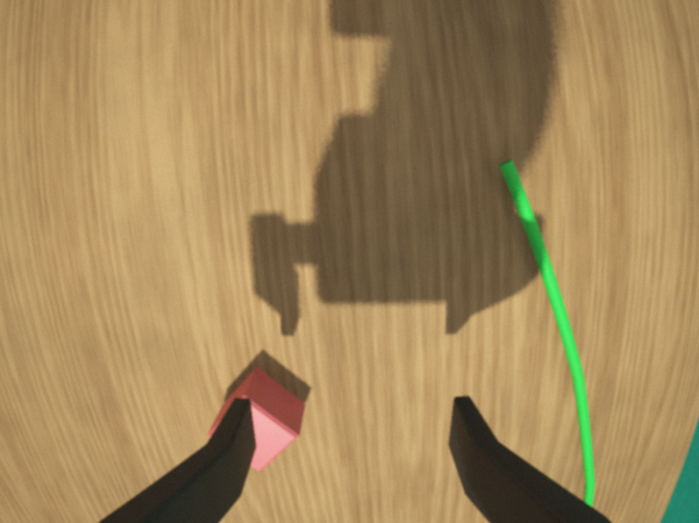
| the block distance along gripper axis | 3 centimetres |
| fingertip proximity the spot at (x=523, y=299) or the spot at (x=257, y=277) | The spot at (x=257, y=277) |
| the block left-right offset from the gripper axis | Left 3 centimetres |
